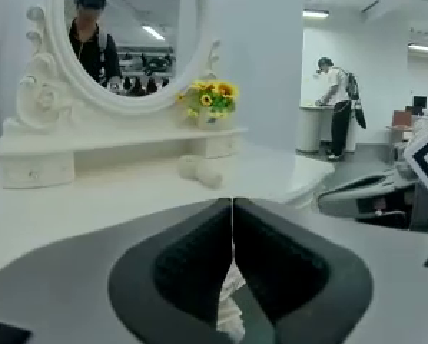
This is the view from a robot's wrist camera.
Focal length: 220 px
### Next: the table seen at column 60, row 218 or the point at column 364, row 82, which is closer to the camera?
table seen at column 60, row 218

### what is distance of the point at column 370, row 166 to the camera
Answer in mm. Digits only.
2800

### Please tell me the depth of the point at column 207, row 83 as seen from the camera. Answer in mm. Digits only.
649

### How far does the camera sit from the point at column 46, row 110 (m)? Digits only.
0.463

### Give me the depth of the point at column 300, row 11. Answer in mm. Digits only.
854

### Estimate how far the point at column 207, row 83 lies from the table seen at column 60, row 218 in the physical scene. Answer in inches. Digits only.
20.8

